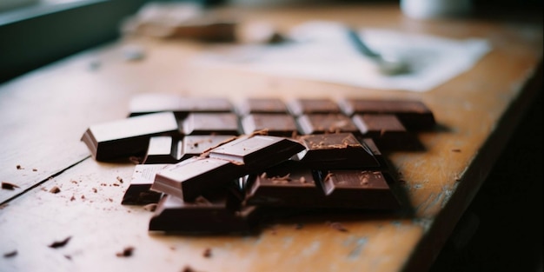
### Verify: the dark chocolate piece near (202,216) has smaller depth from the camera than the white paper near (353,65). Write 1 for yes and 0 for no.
1

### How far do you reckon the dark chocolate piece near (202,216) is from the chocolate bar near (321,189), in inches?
2.3 inches

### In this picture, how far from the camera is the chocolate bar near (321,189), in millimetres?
357 millimetres

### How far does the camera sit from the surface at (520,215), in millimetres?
617 millimetres

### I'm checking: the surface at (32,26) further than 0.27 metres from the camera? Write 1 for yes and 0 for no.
1

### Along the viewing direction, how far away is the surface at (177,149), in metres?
0.404 metres

